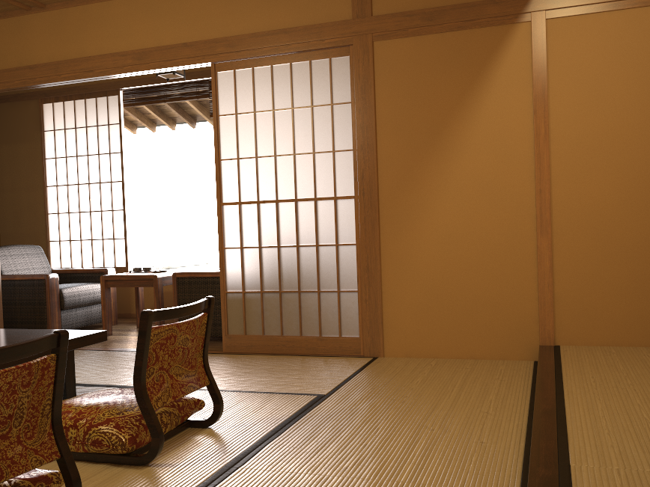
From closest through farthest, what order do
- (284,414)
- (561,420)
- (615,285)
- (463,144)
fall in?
1. (561,420)
2. (284,414)
3. (615,285)
4. (463,144)

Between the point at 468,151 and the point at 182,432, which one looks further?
the point at 468,151

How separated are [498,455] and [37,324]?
4.27 meters

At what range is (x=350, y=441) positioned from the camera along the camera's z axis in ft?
8.16

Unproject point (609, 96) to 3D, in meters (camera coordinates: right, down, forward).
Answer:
(1.56, -0.81, 3.64)

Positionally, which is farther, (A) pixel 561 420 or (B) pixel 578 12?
(B) pixel 578 12

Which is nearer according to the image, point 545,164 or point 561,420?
point 561,420

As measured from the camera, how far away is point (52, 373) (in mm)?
1848

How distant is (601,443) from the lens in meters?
2.08

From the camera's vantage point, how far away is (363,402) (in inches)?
120

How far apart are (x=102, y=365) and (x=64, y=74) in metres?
2.12

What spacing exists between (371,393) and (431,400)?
12.3 inches

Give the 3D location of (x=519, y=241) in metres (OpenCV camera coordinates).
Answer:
(1.12, -0.01, 3.82)

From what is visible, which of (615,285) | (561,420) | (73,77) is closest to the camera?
(561,420)

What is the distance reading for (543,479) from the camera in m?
1.81

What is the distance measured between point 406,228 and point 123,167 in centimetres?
367

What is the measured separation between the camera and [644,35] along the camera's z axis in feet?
11.7

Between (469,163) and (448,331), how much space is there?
1.00m

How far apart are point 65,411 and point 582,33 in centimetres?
322

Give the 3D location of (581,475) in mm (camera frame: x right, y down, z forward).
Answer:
(711, 644, 1828)

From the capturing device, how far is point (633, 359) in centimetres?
331

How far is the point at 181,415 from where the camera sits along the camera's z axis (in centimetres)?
265

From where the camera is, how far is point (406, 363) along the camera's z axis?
3868mm
